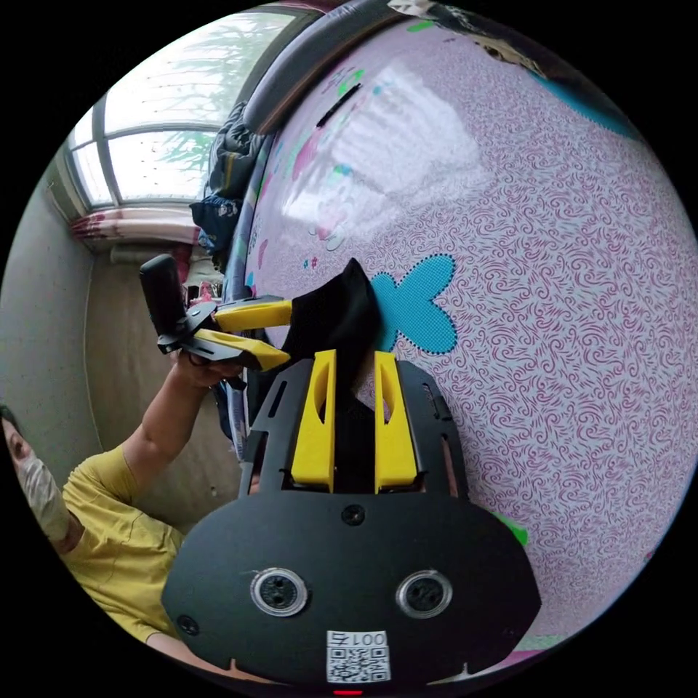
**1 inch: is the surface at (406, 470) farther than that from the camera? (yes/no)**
Yes.

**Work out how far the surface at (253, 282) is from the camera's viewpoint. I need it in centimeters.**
It's about 56.0 centimeters away.

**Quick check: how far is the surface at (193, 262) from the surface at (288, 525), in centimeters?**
About 257.1 centimeters.

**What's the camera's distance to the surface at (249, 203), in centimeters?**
I'd say 68.3 centimeters.

